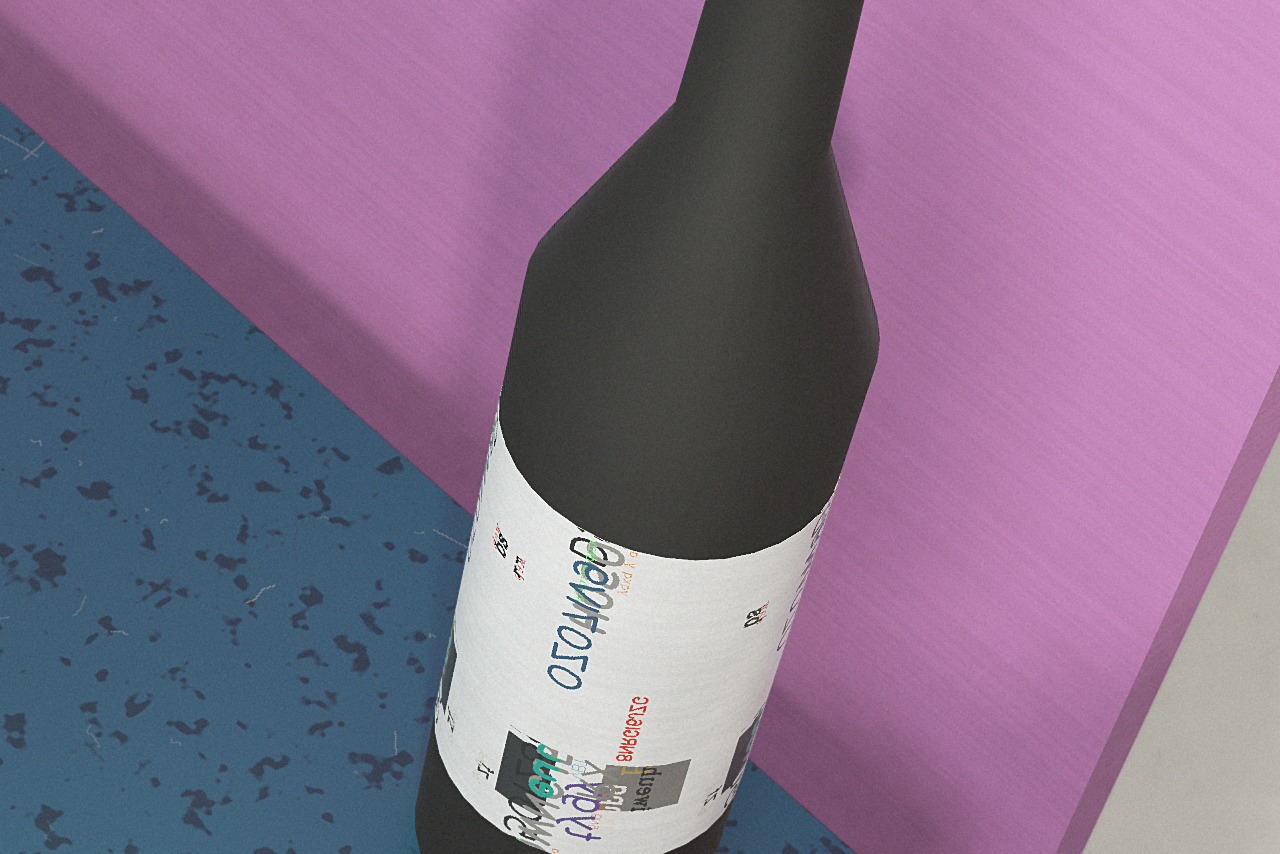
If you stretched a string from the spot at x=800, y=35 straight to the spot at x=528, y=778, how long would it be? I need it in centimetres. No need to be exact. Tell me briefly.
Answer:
Around 21 cm.
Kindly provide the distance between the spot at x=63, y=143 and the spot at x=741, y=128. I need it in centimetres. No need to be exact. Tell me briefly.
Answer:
approx 50 cm
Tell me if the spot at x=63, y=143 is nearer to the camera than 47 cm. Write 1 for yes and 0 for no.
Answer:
0
